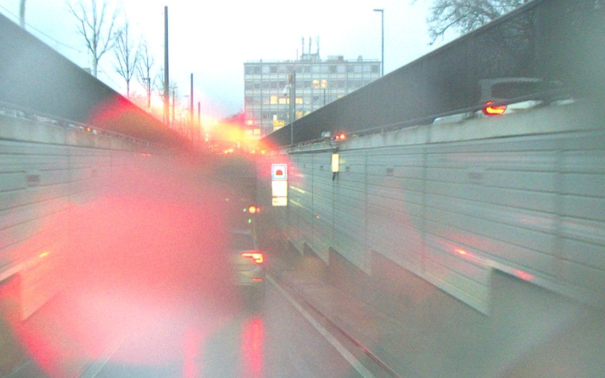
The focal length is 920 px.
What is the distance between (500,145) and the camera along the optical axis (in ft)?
31.7

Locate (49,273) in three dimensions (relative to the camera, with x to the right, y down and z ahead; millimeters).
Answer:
(-2916, 926, 10439)

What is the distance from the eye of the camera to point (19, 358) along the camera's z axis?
8707mm

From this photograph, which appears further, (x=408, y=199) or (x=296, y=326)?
(x=296, y=326)

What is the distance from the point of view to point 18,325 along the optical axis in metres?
8.69

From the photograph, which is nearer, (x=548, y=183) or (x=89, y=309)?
(x=548, y=183)

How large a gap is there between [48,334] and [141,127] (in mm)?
16135

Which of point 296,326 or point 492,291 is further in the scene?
point 296,326

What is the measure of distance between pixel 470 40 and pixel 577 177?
4216mm

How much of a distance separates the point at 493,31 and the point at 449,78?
6.71 feet

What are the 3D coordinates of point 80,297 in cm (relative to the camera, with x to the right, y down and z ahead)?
(-313, 147, 1277)

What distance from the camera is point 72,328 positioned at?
1209 cm

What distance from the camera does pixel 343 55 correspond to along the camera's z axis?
37050 millimetres

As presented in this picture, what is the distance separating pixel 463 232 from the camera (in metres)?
10.9

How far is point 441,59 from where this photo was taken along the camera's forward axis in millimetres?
12802

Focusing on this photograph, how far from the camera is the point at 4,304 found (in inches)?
327

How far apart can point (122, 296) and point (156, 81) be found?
30483 mm

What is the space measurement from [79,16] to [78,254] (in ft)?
50.8

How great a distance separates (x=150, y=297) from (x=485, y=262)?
8782mm

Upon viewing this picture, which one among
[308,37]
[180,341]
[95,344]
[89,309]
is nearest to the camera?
[95,344]

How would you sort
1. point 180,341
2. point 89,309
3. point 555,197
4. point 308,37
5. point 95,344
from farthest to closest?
point 308,37 → point 180,341 → point 89,309 → point 95,344 → point 555,197

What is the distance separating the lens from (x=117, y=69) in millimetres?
36590

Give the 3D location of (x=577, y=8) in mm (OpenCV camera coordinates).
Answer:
(2344, -1469, 8129)
